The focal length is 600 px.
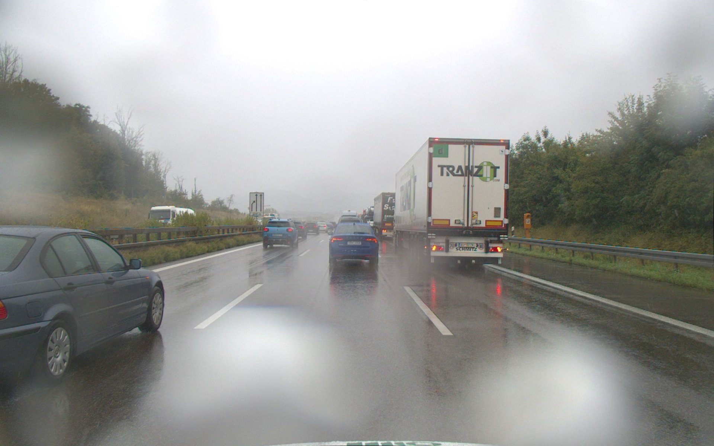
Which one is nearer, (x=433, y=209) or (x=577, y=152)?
(x=433, y=209)

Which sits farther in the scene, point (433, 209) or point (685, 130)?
point (685, 130)

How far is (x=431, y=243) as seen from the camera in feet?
62.2

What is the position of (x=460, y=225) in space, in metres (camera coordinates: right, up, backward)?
(3.08, -0.18, -18.94)

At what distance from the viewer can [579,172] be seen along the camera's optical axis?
3581 cm

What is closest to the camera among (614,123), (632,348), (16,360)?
(16,360)

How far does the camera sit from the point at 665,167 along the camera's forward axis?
2563 cm

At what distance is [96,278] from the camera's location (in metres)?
6.22

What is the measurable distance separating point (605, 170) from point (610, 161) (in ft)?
1.77

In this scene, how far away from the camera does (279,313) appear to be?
5278 centimetres

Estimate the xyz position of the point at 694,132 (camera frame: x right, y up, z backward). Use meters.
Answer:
(13.71, 3.42, -24.80)

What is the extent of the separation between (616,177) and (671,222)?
564 cm

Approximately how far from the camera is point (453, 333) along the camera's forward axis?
8.30m

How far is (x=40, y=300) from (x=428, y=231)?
14.9 metres

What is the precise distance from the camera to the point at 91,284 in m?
6.12

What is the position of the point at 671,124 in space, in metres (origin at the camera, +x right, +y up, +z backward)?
(12.75, 3.74, -24.83)

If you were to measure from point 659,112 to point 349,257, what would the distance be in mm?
16104

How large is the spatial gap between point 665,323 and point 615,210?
22273 millimetres

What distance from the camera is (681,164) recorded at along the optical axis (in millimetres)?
23617

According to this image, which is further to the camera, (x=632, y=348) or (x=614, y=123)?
(x=614, y=123)

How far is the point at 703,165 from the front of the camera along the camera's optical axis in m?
21.9

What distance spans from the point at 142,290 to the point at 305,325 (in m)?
2.41

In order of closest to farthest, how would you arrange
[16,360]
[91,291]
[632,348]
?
[16,360] → [91,291] → [632,348]
